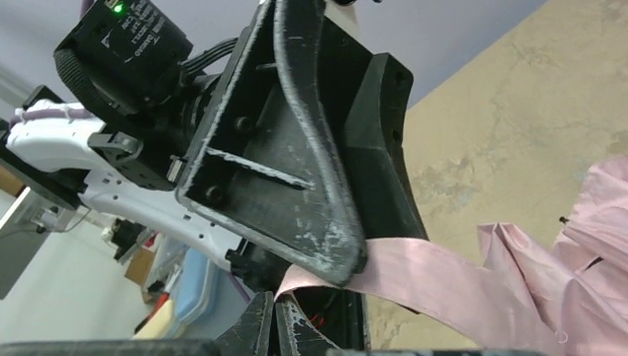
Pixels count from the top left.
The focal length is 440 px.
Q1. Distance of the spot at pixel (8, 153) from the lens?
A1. Roughly 424 mm

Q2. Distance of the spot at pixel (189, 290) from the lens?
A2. Roughly 799 mm

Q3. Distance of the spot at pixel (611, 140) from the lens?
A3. Roughly 411 mm

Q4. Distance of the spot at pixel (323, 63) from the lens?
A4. Roughly 184 mm

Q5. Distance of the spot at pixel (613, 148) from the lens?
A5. Roughly 404 mm

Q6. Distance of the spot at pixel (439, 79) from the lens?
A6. Roughly 688 mm

